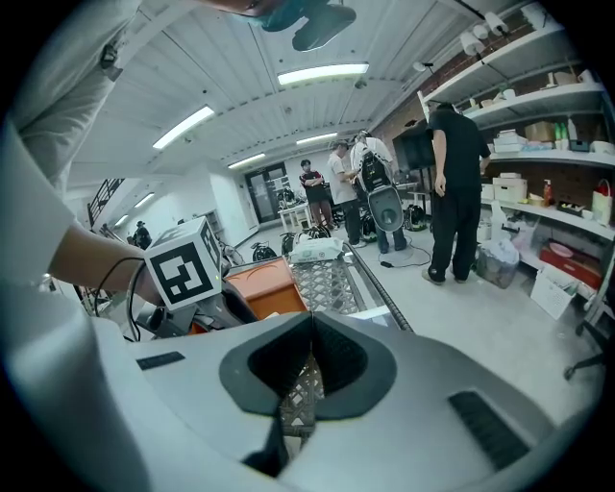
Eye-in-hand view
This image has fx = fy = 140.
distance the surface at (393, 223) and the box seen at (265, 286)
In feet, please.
about 4.8 feet
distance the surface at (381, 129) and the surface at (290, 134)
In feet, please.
about 8.6 feet
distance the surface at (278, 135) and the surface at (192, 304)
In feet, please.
about 16.1 feet
